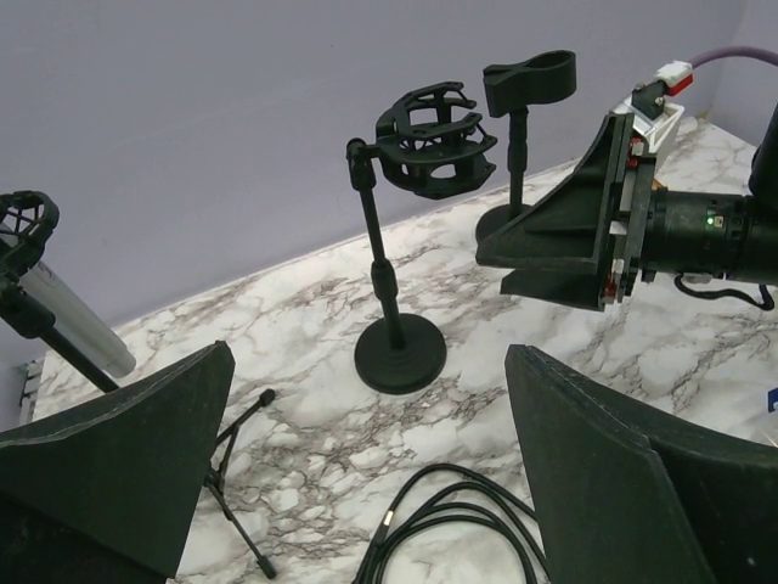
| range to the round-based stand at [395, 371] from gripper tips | 39.9 cm |
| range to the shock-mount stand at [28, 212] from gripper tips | 34.9 cm |
